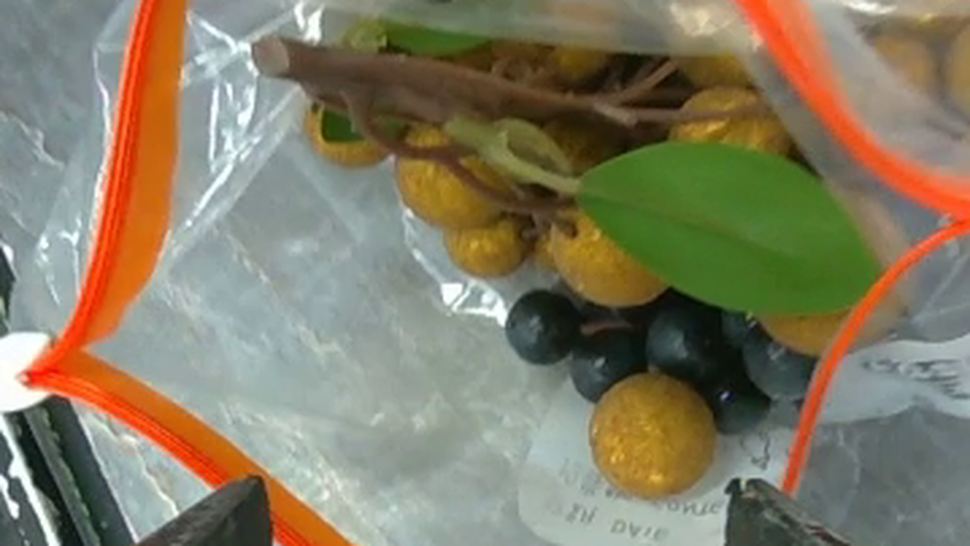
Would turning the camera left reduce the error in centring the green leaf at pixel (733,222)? no
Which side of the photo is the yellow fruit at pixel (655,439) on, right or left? right
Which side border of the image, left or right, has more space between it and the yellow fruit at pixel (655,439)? left
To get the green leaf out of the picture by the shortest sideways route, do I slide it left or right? right
